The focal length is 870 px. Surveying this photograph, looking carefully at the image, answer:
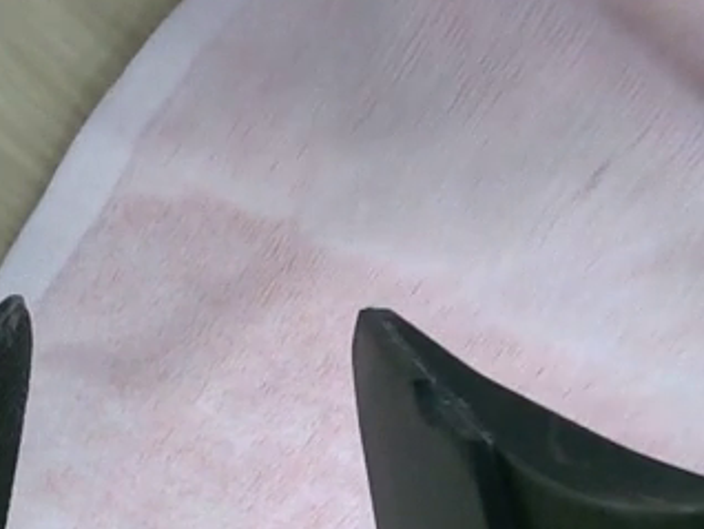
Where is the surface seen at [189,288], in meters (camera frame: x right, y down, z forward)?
(-0.043, 0.006, 0.224)

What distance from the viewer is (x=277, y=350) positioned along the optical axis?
232 mm

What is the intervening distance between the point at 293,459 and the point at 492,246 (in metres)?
0.082

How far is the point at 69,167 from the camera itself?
8.25 inches

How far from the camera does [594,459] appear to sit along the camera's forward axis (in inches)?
3.50

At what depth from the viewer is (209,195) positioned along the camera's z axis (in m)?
0.214

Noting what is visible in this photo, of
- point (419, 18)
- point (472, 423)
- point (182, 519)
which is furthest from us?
point (182, 519)

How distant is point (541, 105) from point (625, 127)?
0.065ft

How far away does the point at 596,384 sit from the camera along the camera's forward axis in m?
0.237

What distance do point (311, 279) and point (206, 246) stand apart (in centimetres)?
2.8

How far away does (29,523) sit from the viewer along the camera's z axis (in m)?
0.256

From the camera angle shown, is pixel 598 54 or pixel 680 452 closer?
pixel 598 54

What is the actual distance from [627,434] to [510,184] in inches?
3.08

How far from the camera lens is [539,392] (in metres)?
0.238

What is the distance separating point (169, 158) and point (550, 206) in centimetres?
9.3

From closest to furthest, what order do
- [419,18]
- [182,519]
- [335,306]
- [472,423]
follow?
[472,423], [419,18], [335,306], [182,519]

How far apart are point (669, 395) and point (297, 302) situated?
0.098 metres

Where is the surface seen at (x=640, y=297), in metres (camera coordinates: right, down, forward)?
(0.070, 0.008, 0.227)

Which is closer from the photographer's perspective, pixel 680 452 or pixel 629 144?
pixel 629 144

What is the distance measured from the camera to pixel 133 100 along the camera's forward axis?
203 millimetres

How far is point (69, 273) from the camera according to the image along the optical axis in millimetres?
221

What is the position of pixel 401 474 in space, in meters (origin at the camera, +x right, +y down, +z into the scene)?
(0.006, 0.028, 0.119)

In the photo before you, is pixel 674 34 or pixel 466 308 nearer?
pixel 674 34
